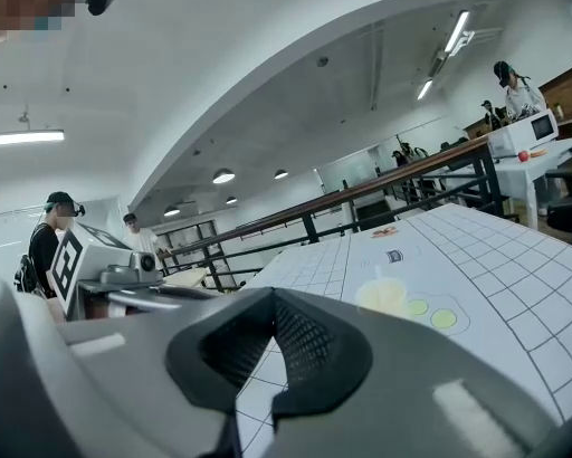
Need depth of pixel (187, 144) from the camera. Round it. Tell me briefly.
The range from the camera to pixel (187, 144) is 1.6 m.
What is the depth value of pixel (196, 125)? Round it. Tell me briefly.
The camera is separated from pixel (196, 125) by 1.4 m.
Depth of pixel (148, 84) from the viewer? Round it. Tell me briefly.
Looking through the camera, pixel (148, 84) is about 1.4 m away.
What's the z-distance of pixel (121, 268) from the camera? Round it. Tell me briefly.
The distance between the lens and pixel (121, 268) is 0.1 m.
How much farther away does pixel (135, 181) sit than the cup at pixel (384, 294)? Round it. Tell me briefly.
From the camera, pixel (135, 181) is more distant than the cup at pixel (384, 294) by 2.0 m.
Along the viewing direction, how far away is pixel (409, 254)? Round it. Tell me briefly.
The distance between the lens and pixel (409, 254) is 0.5 m.
